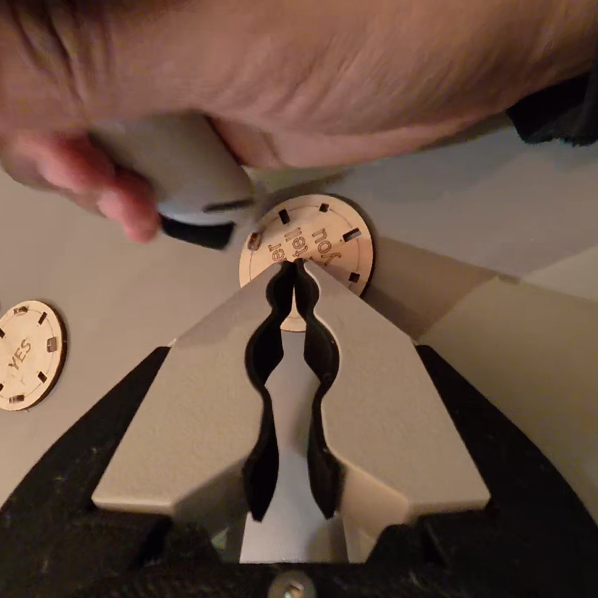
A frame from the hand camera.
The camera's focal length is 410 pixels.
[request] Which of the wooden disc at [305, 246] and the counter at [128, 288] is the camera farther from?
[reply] The counter
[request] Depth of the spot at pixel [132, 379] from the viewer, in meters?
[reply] 0.09 meters
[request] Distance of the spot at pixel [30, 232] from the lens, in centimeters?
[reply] 22 centimeters
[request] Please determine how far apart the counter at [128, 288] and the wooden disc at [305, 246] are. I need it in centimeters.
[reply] 9 centimeters
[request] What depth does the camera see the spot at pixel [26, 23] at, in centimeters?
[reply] 7 centimeters
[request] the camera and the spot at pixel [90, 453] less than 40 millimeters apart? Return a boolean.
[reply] False
